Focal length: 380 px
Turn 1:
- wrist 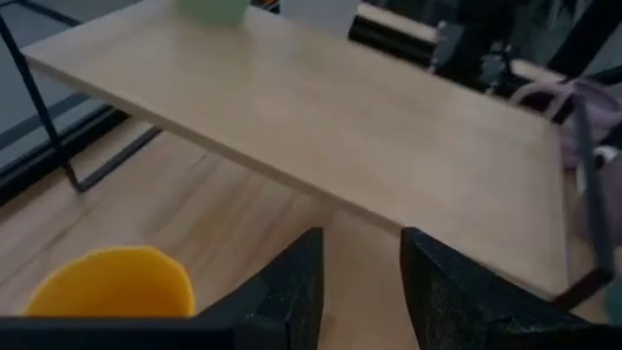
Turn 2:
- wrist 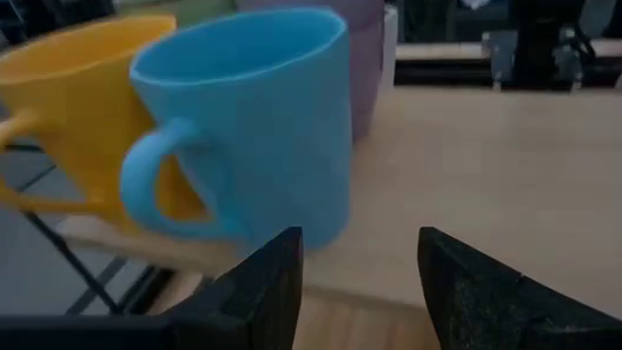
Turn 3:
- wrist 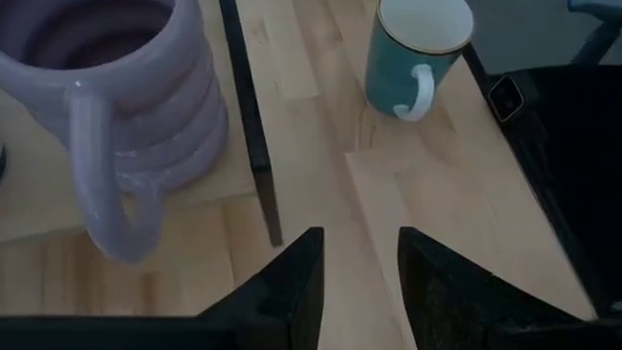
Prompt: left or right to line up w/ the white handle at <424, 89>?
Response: Right.

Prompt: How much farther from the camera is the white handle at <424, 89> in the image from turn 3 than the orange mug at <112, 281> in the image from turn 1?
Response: 0.108 m.

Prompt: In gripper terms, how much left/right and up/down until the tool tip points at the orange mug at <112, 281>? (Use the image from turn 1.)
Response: Left by 0.149 m, then down by 0.085 m.

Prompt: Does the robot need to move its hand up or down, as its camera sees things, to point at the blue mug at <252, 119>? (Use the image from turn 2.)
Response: Up.

